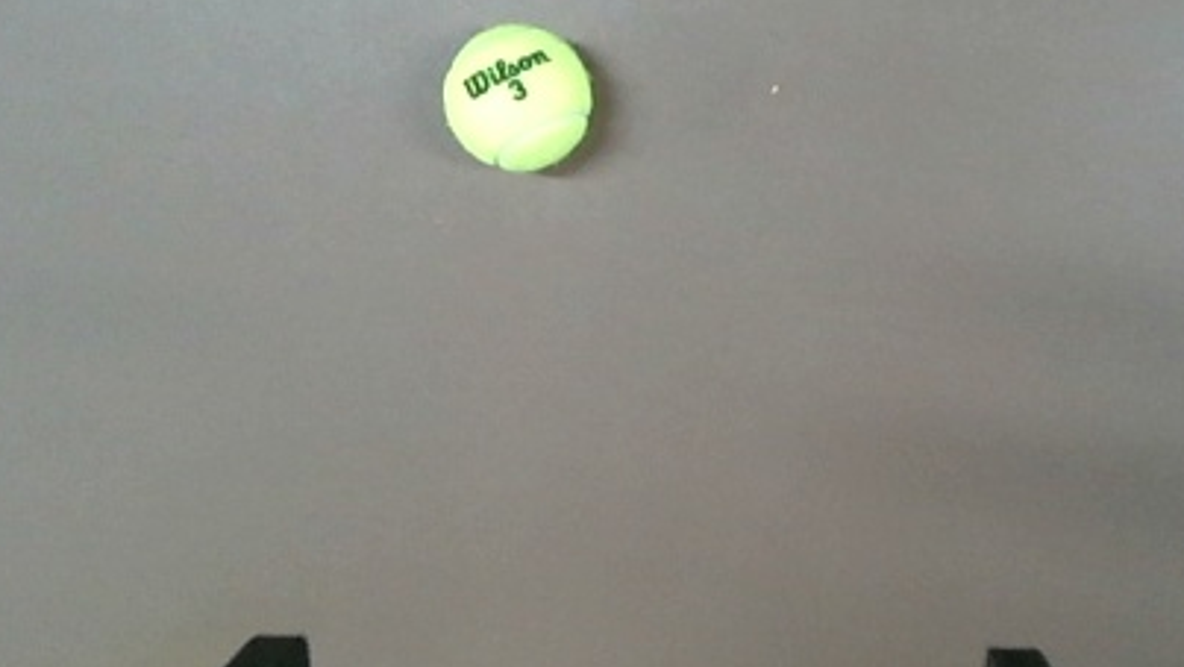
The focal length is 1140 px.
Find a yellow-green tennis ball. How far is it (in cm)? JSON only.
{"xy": [518, 89], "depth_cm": 51.4}
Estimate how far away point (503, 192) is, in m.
0.583
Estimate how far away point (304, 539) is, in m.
0.612
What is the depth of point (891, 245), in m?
0.578
